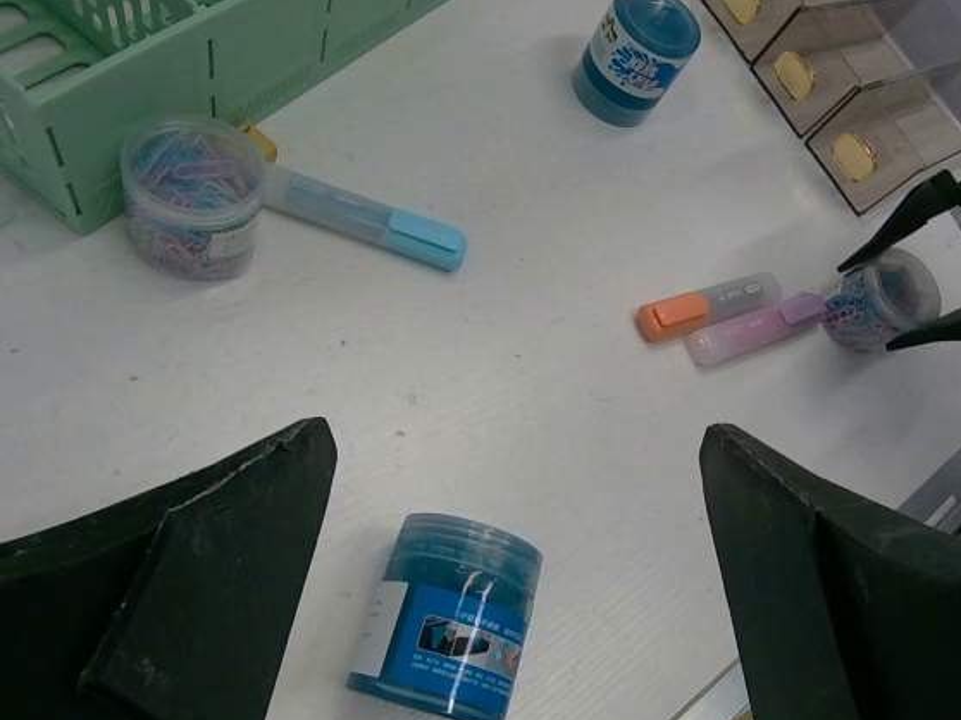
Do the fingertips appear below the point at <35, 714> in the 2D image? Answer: No.
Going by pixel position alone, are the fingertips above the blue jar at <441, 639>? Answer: Yes.
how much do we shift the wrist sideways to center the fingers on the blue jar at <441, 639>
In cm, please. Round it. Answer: I'd say 3 centimetres left.
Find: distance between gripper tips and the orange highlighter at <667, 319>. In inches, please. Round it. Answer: I estimate 11 inches.
